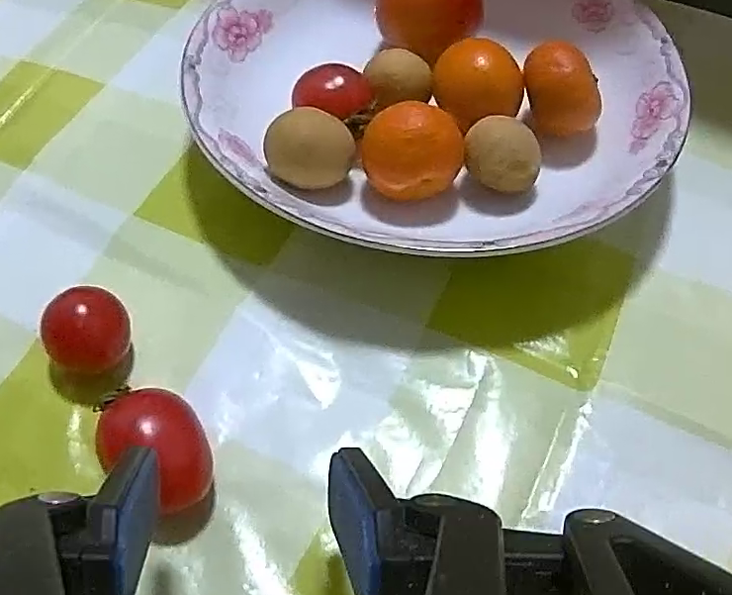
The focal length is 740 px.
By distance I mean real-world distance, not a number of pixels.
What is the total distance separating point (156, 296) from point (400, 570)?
160mm

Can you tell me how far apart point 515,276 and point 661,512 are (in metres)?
0.087

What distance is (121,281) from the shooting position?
0.777 feet

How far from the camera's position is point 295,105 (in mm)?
252

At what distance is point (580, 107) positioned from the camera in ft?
0.786

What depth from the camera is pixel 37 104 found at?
0.944 feet

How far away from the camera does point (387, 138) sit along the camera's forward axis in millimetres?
227

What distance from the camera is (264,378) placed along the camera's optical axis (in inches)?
8.54

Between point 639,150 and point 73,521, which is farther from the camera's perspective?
point 639,150

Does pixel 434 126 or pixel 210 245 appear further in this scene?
pixel 210 245

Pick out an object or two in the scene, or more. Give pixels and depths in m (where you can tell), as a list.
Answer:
- smaller round tomato [85, 328]: 0.205 m
- larger tomato [159, 448]
- white floral-rimmed plate [256, 43]: 0.280 m

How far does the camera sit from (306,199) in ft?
0.790

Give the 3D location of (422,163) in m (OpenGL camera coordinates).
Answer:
(0.018, 0.041, -0.226)

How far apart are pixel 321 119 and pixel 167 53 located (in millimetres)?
114

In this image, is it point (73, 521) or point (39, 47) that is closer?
point (73, 521)

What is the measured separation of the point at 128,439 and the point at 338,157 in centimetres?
11.1

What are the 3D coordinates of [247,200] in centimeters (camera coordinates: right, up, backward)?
(-4.1, 3.4, -25.7)

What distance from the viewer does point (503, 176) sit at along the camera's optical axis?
0.761 feet
